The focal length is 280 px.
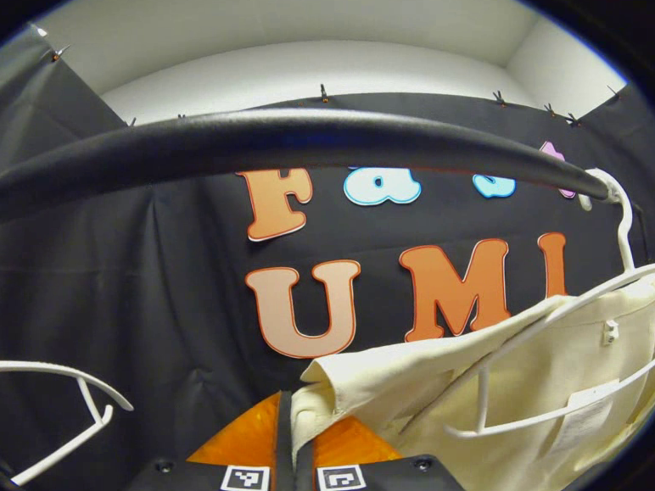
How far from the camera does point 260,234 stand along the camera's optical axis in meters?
0.843

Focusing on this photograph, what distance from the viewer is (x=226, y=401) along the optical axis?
2.439 feet

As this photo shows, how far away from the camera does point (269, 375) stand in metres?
0.788

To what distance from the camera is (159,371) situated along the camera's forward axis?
608mm

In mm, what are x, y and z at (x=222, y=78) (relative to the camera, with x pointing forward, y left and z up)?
(1039, 479, 973)

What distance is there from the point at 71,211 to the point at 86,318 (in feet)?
1.015

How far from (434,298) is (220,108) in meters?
1.205

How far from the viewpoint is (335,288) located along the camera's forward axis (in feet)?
2.616

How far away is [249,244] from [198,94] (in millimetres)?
932

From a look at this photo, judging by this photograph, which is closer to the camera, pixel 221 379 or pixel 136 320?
pixel 136 320

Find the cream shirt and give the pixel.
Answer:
[514, 401]

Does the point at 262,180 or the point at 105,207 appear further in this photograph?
the point at 262,180

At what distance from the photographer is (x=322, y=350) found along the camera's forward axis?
776 mm

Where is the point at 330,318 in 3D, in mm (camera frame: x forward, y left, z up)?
(788, -12, -248)

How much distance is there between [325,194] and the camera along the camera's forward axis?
857 millimetres

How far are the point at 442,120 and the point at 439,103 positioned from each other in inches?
4.80

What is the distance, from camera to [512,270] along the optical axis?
76.9 centimetres

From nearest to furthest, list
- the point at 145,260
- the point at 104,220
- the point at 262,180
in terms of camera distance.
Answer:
the point at 104,220 → the point at 145,260 → the point at 262,180
